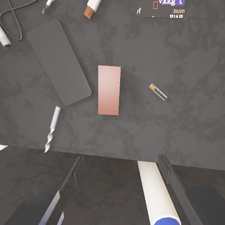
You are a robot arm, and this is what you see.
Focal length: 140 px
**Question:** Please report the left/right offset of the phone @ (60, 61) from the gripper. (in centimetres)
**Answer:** Left: 11.8 centimetres

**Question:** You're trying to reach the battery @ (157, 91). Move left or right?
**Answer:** Right

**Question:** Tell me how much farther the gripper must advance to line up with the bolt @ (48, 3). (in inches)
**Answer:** 7.5 inches

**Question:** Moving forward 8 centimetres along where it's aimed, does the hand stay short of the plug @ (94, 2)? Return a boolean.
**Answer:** True

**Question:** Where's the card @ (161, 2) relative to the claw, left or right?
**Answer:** Right

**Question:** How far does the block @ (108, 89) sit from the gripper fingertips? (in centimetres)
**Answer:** 18.1 centimetres

